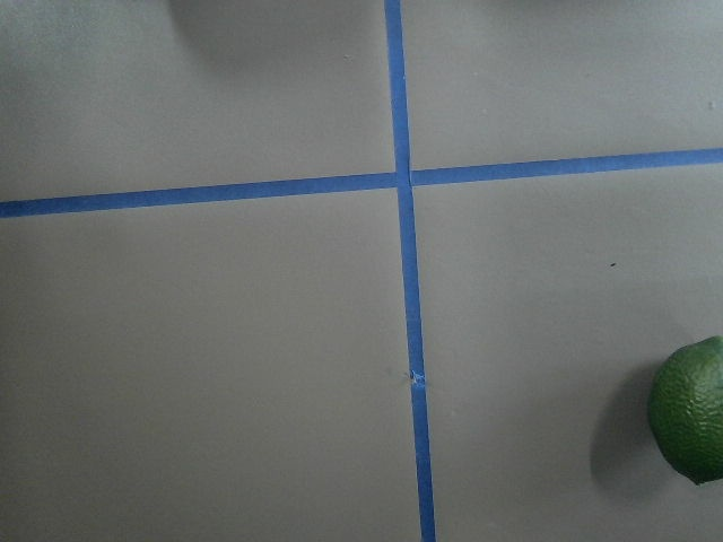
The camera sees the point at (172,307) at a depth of 34 centimetres.
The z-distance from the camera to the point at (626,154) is 34 centimetres.
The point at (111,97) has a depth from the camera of 33 centimetres.
